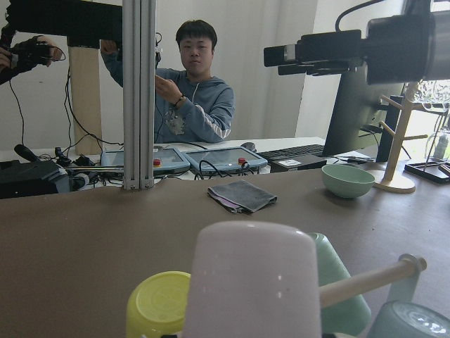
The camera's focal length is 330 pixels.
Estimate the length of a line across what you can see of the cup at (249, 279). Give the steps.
Actual size: about 5.3 cm
Opposite edges: (191, 279), (317, 279)
Size in the image = 317 - 191 = 126 px
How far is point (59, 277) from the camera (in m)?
0.468
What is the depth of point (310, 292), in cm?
13.0
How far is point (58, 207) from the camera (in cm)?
65.3
